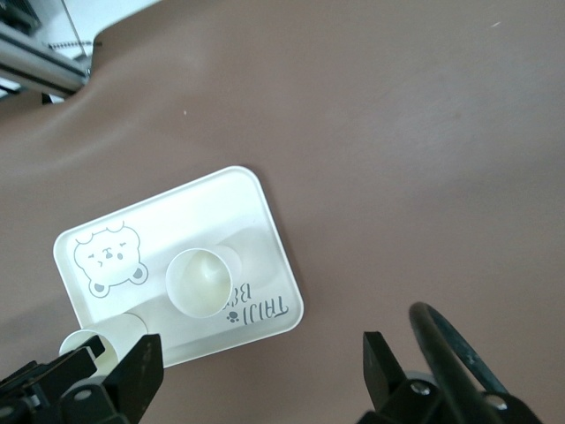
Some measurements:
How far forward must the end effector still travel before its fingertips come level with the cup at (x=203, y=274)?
Roughly 0.286 m ahead of the tips.
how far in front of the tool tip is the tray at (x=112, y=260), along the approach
0.305 m.
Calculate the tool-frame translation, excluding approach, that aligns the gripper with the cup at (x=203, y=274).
The alignment correction needed for the cup at (x=203, y=274) in gripper coordinates is 0.094 m to the left and 0.054 m down.
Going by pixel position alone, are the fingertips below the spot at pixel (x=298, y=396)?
No.
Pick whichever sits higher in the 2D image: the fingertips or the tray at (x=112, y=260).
In the 2D image, the tray at (x=112, y=260) appears higher than the fingertips.
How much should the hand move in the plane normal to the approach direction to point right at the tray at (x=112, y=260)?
The gripper should go 0.224 m to the left and 0.040 m down.
